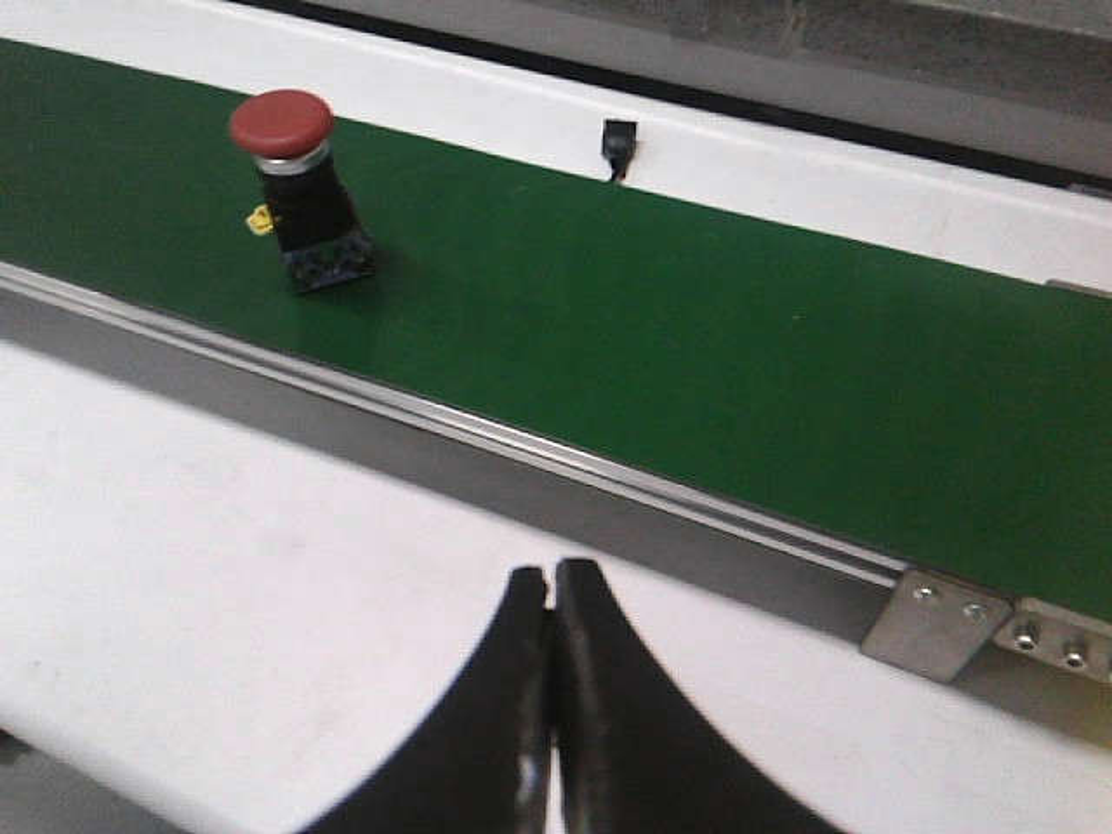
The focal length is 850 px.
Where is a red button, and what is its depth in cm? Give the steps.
Pixel: (280, 122)
Opposite edges: (230, 125), (332, 125)
Apparent size = 332 - 230 = 102 px
Actual size: about 3.5 cm
Depth = focal length * actual size / apparent size = 850 * 3.5 / 102 = 29.2 cm
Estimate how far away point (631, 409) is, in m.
0.319
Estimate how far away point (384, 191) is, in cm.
40.1
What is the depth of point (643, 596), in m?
0.348
